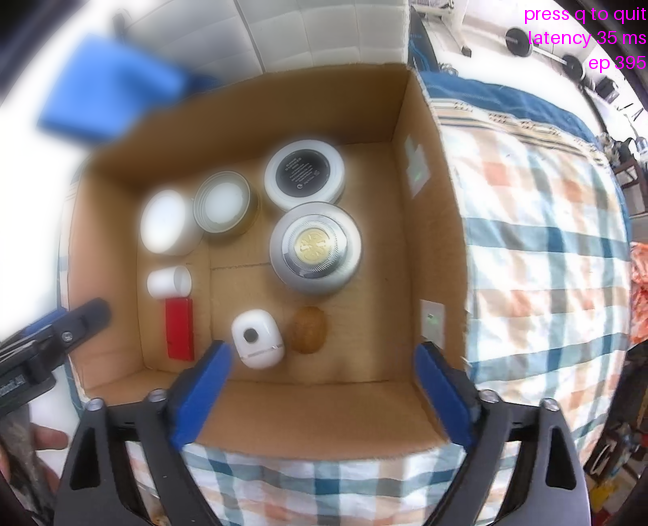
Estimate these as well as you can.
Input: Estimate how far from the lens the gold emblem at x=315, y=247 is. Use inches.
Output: approx. 6.8 inches
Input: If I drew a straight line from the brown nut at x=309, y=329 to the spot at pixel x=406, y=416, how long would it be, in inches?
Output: approx. 4.1 inches
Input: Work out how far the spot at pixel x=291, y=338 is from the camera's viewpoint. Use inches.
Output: approx. 8.4 inches
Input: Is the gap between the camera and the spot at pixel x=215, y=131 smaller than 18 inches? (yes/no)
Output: yes
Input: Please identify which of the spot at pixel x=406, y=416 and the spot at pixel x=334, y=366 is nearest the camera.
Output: the spot at pixel x=406, y=416
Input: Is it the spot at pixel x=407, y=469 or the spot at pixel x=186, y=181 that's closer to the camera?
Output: the spot at pixel x=407, y=469
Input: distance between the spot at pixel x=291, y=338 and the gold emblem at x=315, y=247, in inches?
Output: approx. 3.4 inches
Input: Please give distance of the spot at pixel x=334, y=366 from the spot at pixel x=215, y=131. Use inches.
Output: approx. 9.7 inches
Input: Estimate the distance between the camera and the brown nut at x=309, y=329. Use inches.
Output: approx. 8.1 inches
